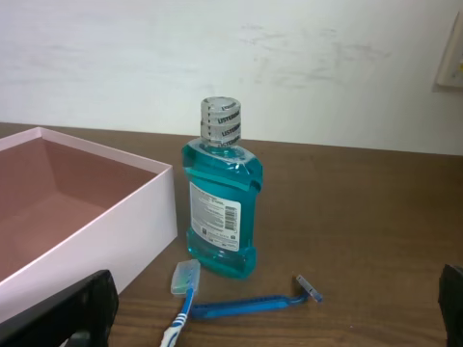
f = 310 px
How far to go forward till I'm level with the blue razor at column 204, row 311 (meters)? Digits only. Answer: 0.123
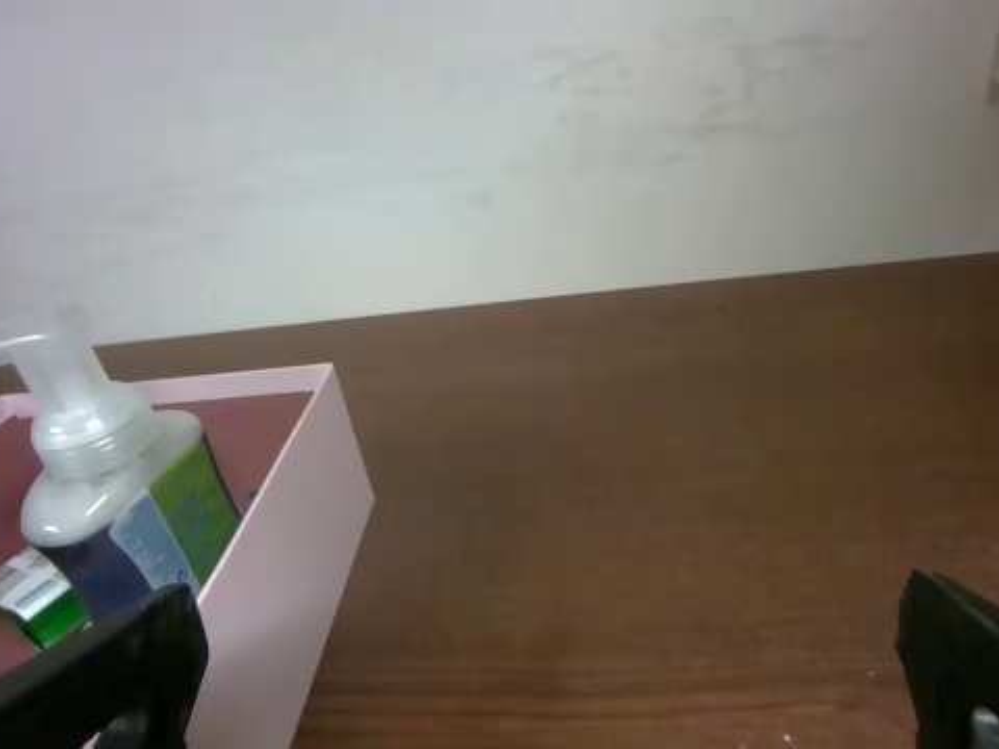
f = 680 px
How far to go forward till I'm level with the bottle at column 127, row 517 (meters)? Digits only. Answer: 0.137
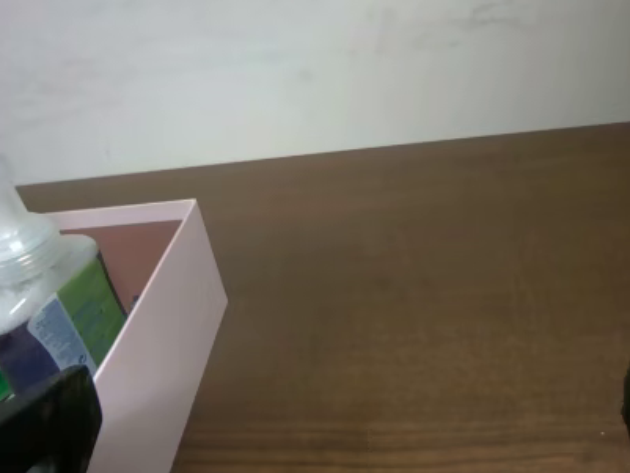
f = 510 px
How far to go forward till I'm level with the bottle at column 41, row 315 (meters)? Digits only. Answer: 0.137
